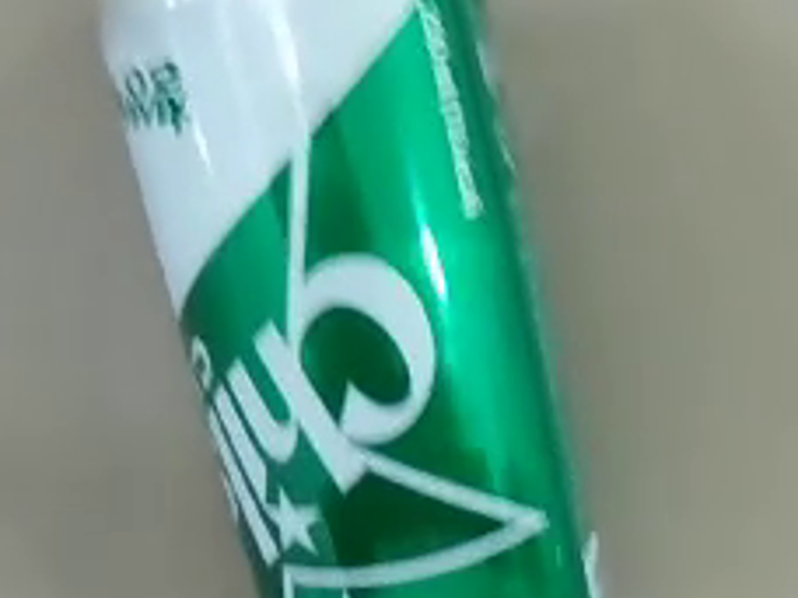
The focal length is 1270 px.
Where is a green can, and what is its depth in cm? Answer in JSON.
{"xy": [369, 508], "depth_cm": 16.3}
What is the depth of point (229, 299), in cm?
15.8
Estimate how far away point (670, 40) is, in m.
0.196
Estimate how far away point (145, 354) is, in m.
0.196
